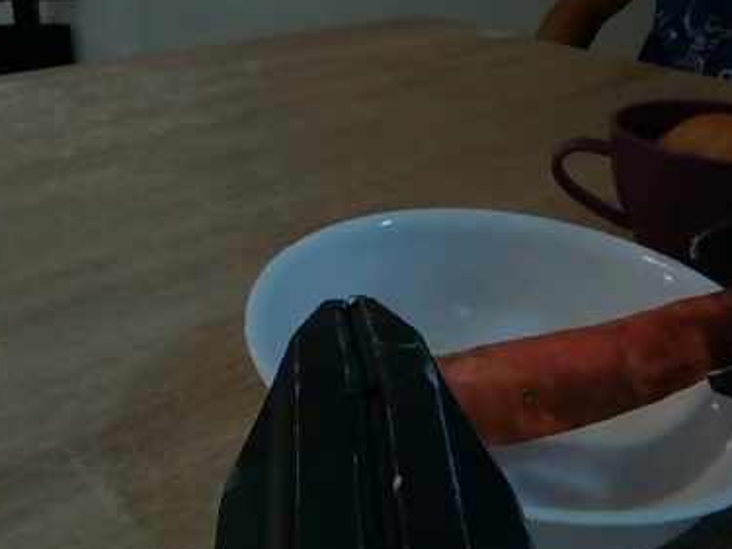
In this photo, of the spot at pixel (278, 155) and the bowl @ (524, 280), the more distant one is the spot at pixel (278, 155).
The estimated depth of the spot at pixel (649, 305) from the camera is 280 millimeters.
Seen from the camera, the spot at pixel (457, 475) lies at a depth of 74 millimeters.
